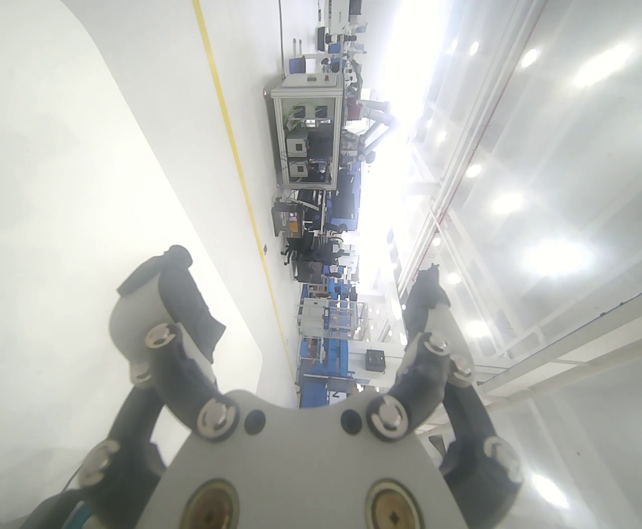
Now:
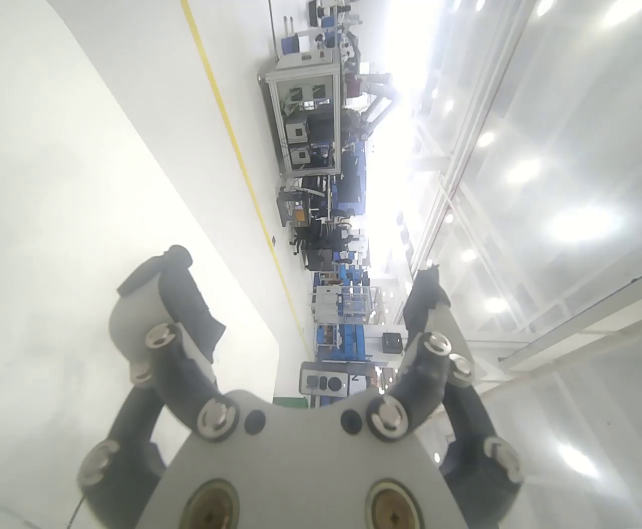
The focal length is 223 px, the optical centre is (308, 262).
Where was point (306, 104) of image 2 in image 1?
[308, 121]
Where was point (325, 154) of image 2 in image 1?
[322, 170]
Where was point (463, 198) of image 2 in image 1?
[450, 223]
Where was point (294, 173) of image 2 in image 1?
[291, 185]
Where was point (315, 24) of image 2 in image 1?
[322, 49]
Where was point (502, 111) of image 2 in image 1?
[489, 147]
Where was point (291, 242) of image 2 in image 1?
[282, 252]
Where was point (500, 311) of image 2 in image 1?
[480, 336]
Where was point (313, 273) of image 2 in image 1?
[301, 285]
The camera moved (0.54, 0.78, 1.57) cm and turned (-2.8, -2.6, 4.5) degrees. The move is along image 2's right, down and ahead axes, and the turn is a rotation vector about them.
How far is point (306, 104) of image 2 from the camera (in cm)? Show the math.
Same point in image 1: (308, 121)
Lens distortion: small
With the camera's turn undone = (308, 121) rotated by (2.8, 2.6, -4.5) degrees = (306, 105)
Disparity in y = 105 − 104 = 1 px, too small to triangulate
Depth by eye ≈ 281.6 cm
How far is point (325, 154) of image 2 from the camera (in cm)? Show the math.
Same point in image 1: (322, 170)
Lens distortion: small
With the camera's turn undone = (322, 170) rotated by (2.8, 2.6, -4.5) degrees = (325, 155)
Disparity in y = 155 − 154 = 1 px, too small to triangulate
Depth by eye ≈ 329.9 cm
